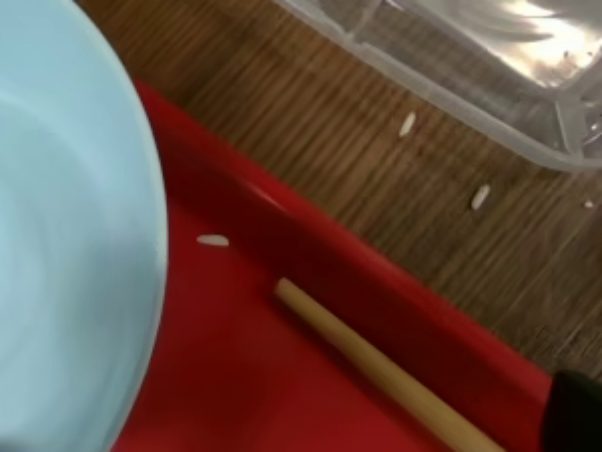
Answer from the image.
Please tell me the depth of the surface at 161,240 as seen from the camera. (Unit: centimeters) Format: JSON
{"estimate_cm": 10.0}
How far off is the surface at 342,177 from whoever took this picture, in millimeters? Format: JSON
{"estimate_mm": 157}
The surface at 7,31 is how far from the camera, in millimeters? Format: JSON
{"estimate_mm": 115}
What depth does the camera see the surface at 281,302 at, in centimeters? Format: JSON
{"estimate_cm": 14.9}
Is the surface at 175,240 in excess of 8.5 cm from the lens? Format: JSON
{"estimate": true}
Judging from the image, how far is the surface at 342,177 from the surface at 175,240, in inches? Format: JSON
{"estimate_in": 1.7}
